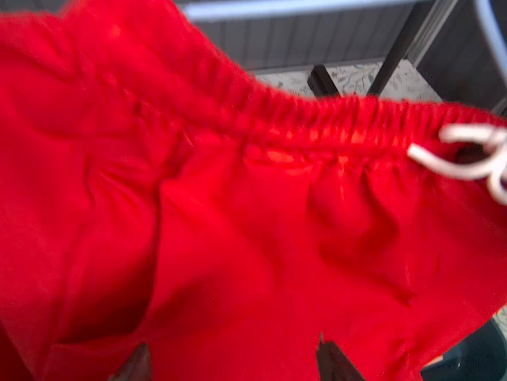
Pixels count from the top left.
Between the waistband at <181, 75> and the red fabric at <215, 217>, my fingertips are closest to the red fabric.
